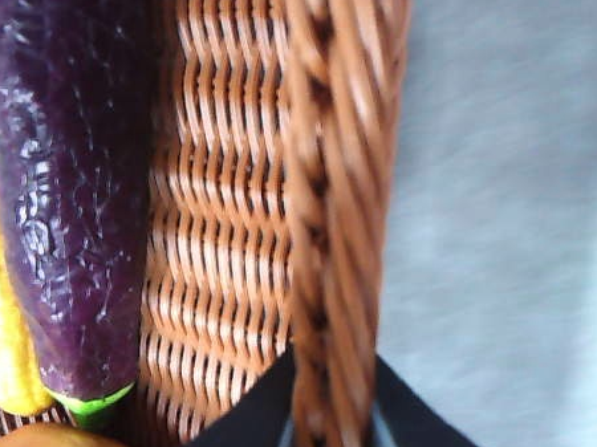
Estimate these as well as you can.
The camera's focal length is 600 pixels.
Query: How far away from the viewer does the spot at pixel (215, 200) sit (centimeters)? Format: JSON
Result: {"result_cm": 16.1}
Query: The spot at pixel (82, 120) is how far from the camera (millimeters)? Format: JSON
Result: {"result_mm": 146}
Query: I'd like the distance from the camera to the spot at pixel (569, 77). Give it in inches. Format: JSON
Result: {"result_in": 6.2}
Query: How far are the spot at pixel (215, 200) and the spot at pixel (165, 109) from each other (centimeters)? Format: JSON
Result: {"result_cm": 2.8}
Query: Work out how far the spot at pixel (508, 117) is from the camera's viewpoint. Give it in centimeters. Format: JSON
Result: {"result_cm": 16.6}
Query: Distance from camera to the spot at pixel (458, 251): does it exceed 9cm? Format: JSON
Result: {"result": true}
